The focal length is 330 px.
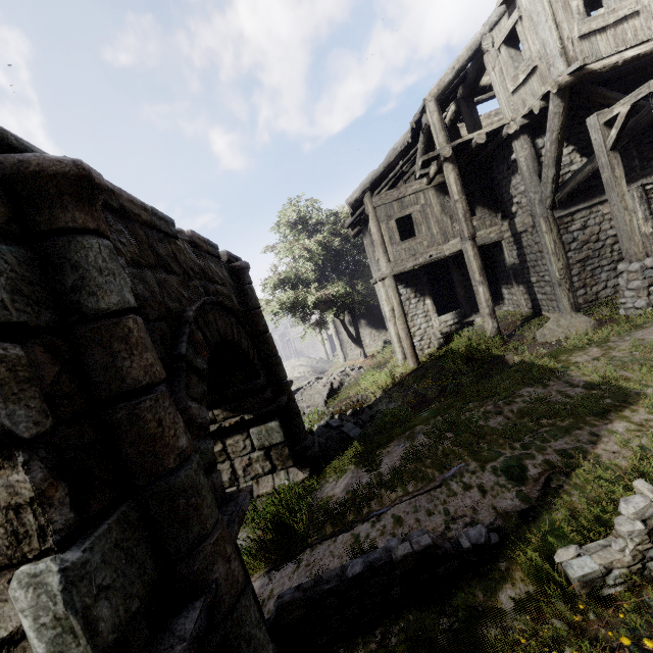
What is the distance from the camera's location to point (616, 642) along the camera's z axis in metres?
2.59

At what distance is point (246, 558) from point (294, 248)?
58.1 ft

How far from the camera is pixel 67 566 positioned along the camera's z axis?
1.75 metres

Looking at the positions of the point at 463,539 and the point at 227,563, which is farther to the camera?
the point at 463,539

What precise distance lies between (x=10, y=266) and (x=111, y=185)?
1.85 meters

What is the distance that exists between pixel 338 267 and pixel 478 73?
48.6 feet

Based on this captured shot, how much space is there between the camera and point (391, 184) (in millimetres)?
14844

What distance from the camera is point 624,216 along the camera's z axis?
7648mm

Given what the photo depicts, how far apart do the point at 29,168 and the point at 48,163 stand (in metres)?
0.12

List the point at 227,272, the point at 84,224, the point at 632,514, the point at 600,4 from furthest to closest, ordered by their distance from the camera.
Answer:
the point at 600,4, the point at 227,272, the point at 632,514, the point at 84,224

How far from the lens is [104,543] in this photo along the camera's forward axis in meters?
1.99

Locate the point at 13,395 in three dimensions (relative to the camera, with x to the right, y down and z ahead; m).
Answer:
(-1.69, 0.37, 1.76)

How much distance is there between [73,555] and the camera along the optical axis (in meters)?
1.81

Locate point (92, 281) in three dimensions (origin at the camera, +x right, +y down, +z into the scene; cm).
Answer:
(-172, -33, 239)

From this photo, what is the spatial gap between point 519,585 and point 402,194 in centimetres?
1235

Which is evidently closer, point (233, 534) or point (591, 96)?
point (233, 534)

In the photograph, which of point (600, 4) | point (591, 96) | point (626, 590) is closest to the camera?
point (626, 590)

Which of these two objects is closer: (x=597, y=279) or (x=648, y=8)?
(x=648, y=8)

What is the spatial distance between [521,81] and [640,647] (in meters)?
11.7

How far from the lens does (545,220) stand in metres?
9.92

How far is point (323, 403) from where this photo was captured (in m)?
15.5

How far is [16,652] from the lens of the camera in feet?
5.93

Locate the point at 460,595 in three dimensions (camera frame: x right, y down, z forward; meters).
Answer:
(1.35, 2.71, 3.29)
